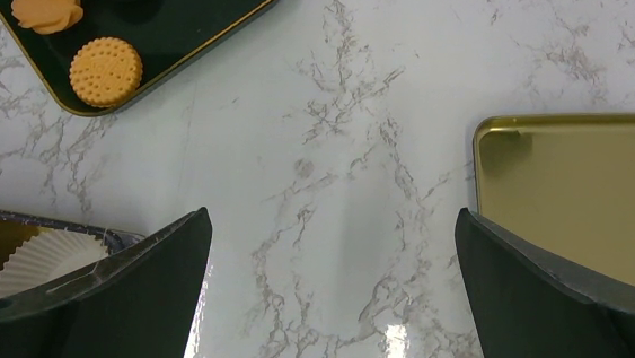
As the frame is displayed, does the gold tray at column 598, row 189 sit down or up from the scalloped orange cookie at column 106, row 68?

down

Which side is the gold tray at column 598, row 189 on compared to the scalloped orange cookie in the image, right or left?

right

